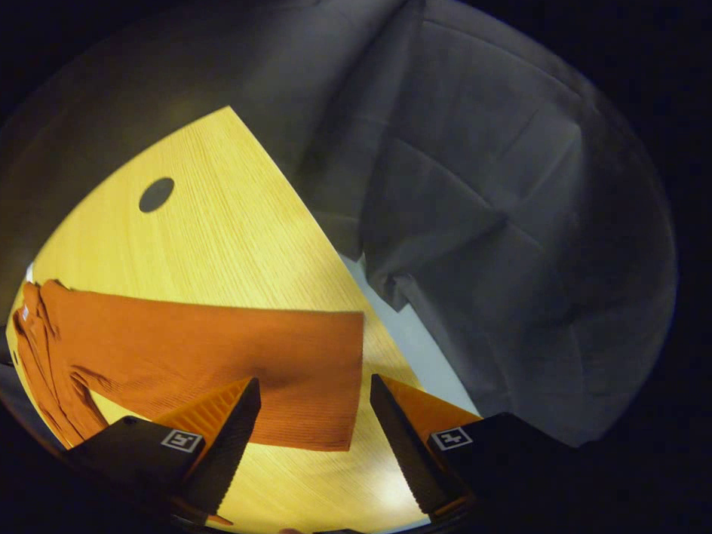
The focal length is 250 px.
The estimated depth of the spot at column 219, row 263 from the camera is 19 cm.
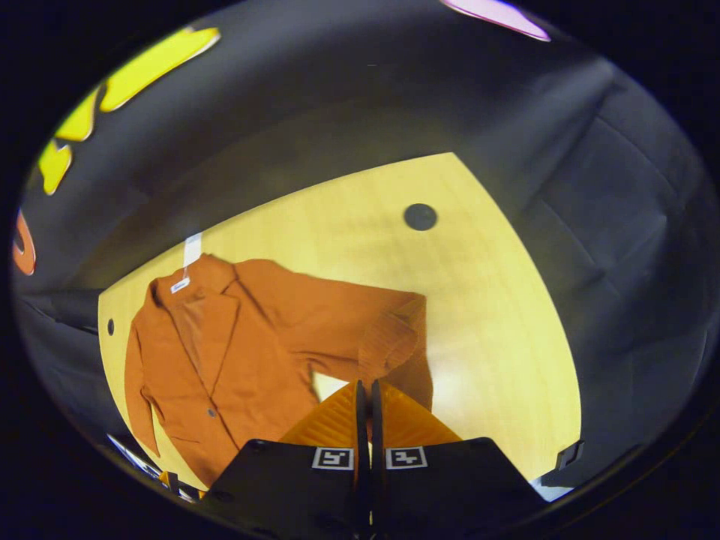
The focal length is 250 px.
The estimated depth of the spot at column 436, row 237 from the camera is 36 cm.
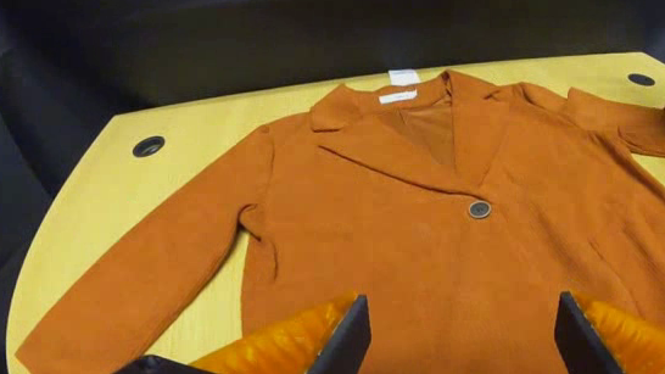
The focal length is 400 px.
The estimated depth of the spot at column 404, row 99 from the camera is 53 cm.
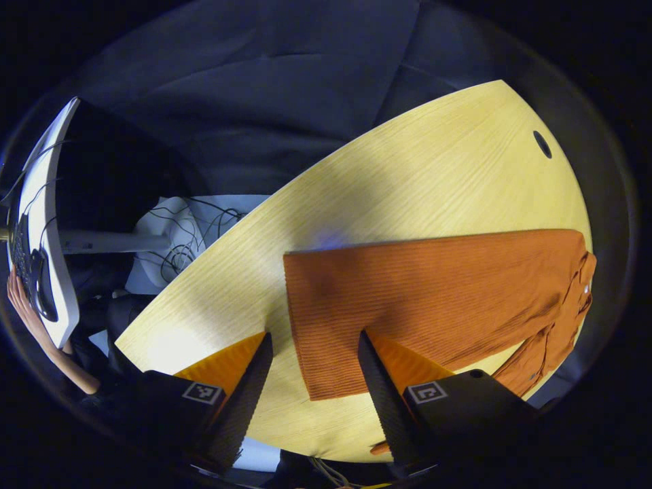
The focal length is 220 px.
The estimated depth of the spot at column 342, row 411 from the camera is 13 cm.
